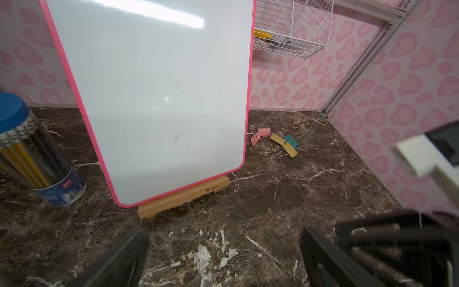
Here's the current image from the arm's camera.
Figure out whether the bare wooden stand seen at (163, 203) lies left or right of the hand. To line up with the bare wooden stand seen at (163, 203), the gripper must shift left.
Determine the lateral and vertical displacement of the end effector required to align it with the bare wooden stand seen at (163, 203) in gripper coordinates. The alignment correction needed for the bare wooden stand seen at (163, 203) in the end effector's frame is 0.116 meters left and 0.147 meters down.
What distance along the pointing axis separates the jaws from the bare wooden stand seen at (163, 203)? The remaining forward travel before the fingers are even with the bare wooden stand seen at (163, 203) is 0.162 meters.
